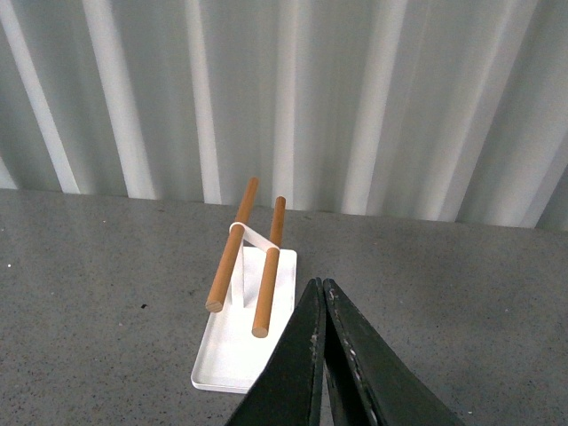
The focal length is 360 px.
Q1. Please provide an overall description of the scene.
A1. A white object with a flat rectangular base and an upright support holds two brown cylindrical rods at a slant. It rests on a dark grey, speckled surface in front of a pale grey, pleated backdrop. A black, pointed gripper extends into view from the bottom edge.

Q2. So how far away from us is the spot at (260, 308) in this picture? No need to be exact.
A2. 0.33 metres.

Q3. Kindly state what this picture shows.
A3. The picture shows a white stand with two slanted brown rods on a dark speckled surface, with a grey pleated backdrop behind it and a black gripper in the foreground.

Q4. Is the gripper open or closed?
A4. It appears to be closed.

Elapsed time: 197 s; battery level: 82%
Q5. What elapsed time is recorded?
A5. 197 s

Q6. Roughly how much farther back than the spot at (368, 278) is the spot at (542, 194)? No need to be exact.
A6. 0.11 metres.

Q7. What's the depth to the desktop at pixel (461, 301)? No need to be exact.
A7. 0.50 metres.

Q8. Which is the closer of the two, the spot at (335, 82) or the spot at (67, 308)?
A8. The spot at (67, 308).

